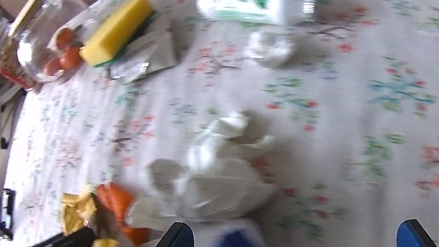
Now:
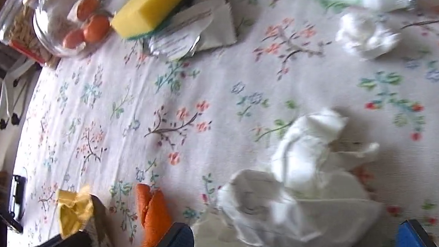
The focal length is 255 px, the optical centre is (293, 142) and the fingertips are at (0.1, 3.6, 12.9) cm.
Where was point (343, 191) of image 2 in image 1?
[233, 172]
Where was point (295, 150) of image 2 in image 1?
[203, 145]
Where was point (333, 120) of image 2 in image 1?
[237, 120]
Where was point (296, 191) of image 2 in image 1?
[198, 174]
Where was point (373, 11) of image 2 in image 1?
[282, 26]
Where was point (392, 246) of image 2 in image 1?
[287, 222]
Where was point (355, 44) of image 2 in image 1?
[259, 56]
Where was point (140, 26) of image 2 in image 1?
[102, 55]
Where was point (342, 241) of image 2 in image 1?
[228, 209]
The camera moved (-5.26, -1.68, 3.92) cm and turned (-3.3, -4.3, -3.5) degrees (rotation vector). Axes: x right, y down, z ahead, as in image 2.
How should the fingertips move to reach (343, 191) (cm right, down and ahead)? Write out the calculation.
In image 1: (233, 172)
Lens distortion: small
With the camera's turn undone = (233, 172) rotated by (3.3, 4.3, 3.5) degrees = (252, 154)
Parallax in x = 252 - 343 = -91 px
Pixels from centre = 252 - 293 = -41 px
Depth = (focal length * move right - pixels from centre * move ahead) / parallax = (255 * (-5.26) - (-41) * 3.92) / (-91) = (-1341.3 - (-160.72)) / (-91) = -1180.58 / (-91) = 13.0 cm
Right of the camera = (x - centre x) * depth / focal length = (343 - 293) * 13.0 / 255 = 2.5 cm
Down from the camera = (y - centre y) * depth / focal length = (191 - 142) * 13.0 / 255 = 2.5 cm
Offset = (right, down, depth) - fingertips = (2.5, 2.5, 13.0) - (0.1, 3.6, 12.9) = (2.4, -1.1, 0.1) cm
If I closed now, would that point be between the fingertips? maybe
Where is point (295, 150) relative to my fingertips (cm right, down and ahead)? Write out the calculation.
In image 1: (203, 145)
Lens distortion: small
With the camera's turn undone = (203, 145) rotated by (3.3, 4.3, 3.5) degrees = (224, 126)
Parallax in x = 224 - 295 = -71 px
Pixels from centre = 224 - 293 = -69 px
Depth = (focal length * move right - pixels from centre * move ahead) / parallax = (255 * (-5.26) - (-69) * 3.92) / (-71) = (-1341.3 - (-270.48)) / (-71) = -1070.82 / (-71) = 15.1 cm
Right of the camera = (x - centre x) * depth / focal length = (295 - 293) * 15.1 / 255 = 0.1 cm
Down from the camera = (y - centre y) * depth / focal length = (150 - 142) * 15.1 / 255 = 0.5 cm
Offset = (right, down, depth) - fingertips = (0.1, 0.5, 15.1) - (0.1, 3.6, 12.9) = (0.0, -3.1, 2.2) cm
If I closed now, would that point be between the fingertips? no
